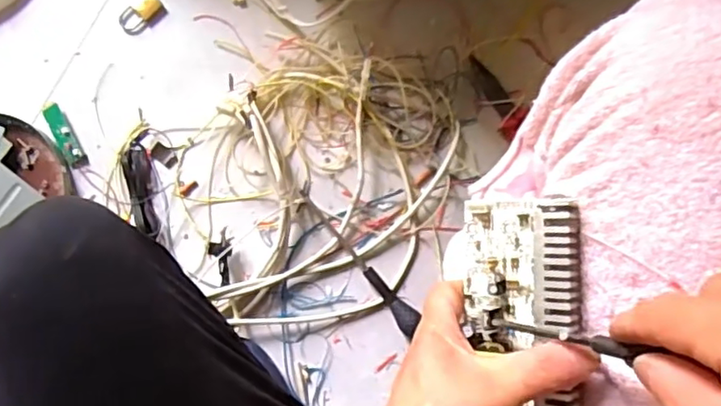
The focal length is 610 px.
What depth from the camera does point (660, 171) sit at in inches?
13.25

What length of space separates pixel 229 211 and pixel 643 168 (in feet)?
1.66

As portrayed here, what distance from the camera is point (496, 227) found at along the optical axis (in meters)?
0.41

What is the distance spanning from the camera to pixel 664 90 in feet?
1.11

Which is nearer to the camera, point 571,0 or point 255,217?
point 255,217

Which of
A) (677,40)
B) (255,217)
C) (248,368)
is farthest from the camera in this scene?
(255,217)

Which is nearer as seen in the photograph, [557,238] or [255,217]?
[557,238]

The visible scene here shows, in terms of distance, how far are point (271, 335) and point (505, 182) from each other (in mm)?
360

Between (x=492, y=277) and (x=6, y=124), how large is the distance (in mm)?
633

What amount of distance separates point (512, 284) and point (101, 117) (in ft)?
1.85

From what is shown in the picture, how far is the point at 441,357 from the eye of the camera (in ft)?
1.19

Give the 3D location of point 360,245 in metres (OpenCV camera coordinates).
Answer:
(-0.002, 0.051, 0.742)

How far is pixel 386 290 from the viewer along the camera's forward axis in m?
0.73

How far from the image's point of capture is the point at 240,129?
2.432 ft

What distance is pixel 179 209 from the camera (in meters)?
0.73

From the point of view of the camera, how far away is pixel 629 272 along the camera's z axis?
34.6cm

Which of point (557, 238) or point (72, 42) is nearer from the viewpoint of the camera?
point (557, 238)

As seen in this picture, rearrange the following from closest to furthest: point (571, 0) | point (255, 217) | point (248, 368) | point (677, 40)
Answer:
point (677, 40) < point (248, 368) < point (255, 217) < point (571, 0)

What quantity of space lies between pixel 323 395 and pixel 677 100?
52.4 cm

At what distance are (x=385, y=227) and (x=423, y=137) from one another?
0.12 m

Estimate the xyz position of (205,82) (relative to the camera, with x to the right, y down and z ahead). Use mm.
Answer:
(-194, -151, 742)

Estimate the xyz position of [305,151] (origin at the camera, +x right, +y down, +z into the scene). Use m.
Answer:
(-0.069, -0.063, 0.749)

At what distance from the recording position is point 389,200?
0.75m
